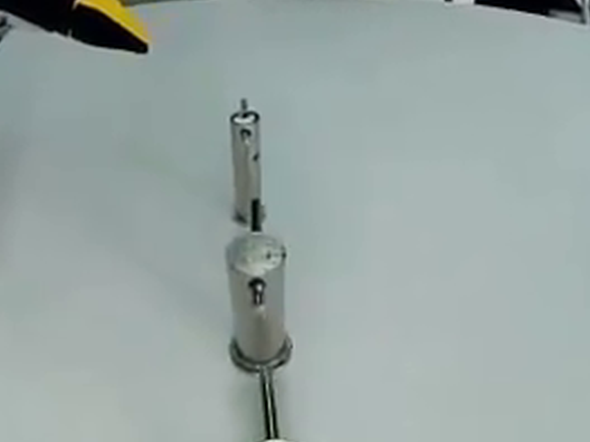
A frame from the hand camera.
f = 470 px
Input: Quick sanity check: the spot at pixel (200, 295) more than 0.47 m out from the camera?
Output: No
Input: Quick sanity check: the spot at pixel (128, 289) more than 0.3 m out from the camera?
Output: No
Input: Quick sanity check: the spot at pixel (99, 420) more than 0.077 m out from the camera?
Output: Yes
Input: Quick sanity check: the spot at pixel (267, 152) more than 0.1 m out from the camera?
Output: Yes
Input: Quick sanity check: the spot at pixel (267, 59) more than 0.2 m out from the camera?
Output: Yes
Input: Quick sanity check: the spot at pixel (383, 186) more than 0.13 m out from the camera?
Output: Yes
